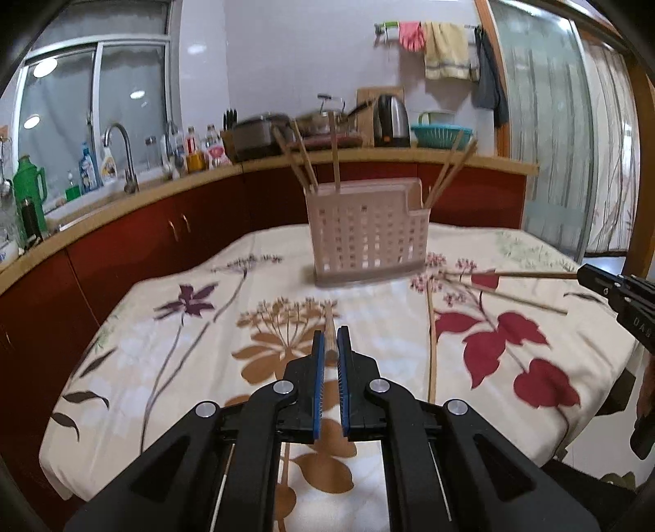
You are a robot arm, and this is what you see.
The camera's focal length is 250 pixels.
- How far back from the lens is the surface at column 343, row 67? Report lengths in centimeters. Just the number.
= 104.7
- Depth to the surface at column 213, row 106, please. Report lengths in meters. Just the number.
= 1.275
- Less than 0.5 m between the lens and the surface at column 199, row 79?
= no
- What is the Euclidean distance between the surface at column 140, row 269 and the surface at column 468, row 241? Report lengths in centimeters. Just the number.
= 90.4
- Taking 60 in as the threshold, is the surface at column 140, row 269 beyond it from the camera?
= no
